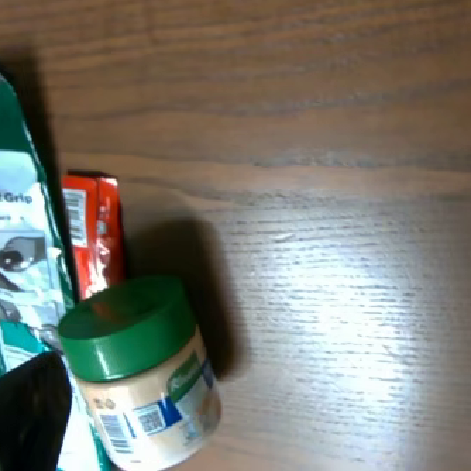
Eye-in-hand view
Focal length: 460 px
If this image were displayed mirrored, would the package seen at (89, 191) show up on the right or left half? right
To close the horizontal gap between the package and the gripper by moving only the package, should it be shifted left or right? right
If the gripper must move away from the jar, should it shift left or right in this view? right
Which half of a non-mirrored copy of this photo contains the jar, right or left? left
